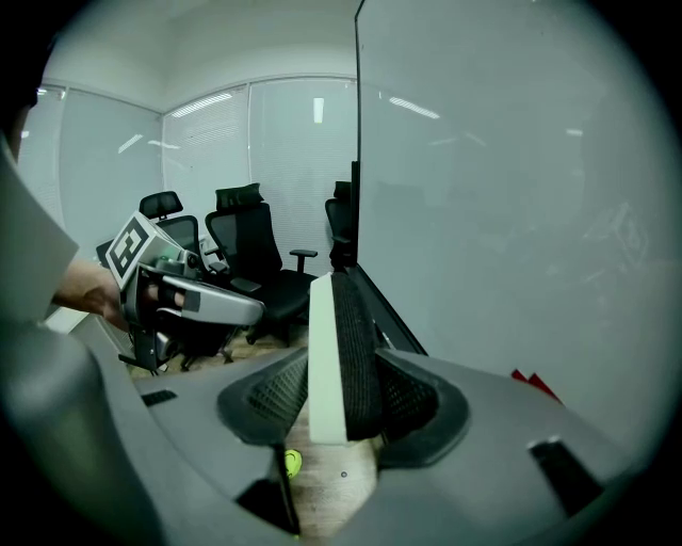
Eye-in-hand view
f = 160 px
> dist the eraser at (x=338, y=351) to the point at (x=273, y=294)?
~89.3cm
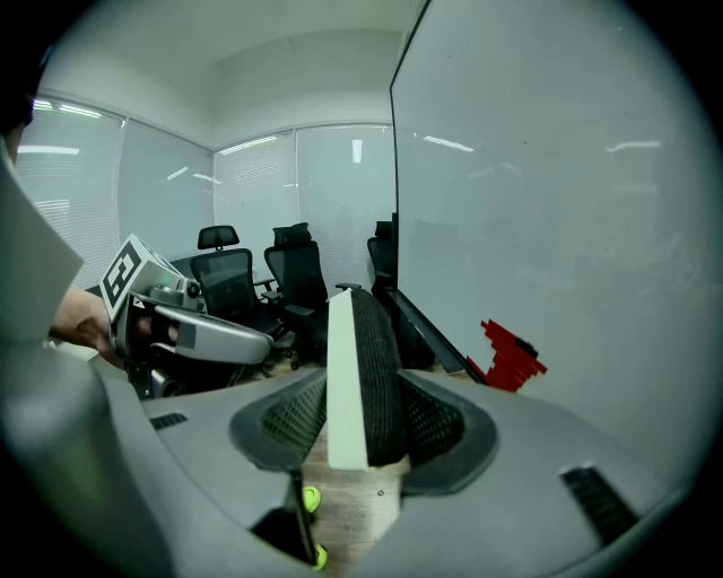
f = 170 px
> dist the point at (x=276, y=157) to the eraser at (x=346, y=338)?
~184.1cm
